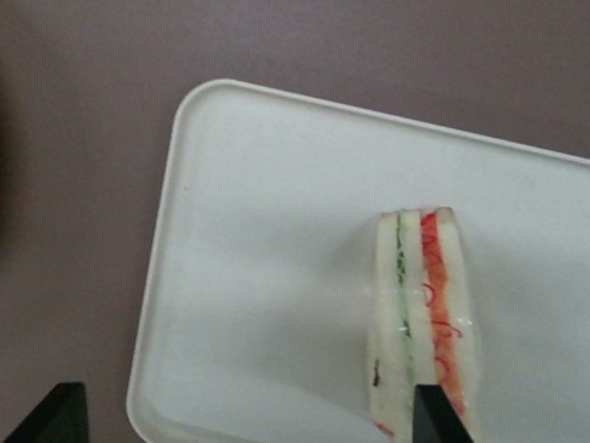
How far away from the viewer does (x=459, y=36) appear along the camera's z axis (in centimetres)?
34.0

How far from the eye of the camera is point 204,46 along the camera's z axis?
35.7 cm

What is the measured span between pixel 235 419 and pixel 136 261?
13.5 cm

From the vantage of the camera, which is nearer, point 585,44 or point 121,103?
point 585,44

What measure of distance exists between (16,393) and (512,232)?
376 mm

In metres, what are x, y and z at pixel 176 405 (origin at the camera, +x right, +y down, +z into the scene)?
(-0.087, 0.134, 0.404)

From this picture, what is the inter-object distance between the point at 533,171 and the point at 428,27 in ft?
0.370

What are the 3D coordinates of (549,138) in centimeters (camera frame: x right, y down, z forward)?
(16.0, -5.2, 34.5)

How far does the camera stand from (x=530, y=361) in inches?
14.61

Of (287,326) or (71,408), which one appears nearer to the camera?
(71,408)

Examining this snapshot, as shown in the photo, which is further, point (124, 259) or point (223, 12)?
point (124, 259)

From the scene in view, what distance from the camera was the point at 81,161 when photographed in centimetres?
37.9

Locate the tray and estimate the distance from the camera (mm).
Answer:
(264,235), 375 mm

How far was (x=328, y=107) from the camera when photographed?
0.355 metres

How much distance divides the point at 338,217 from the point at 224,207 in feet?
0.252

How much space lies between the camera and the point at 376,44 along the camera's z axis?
34.6 cm

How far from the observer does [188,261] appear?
383mm

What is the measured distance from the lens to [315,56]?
0.351 meters
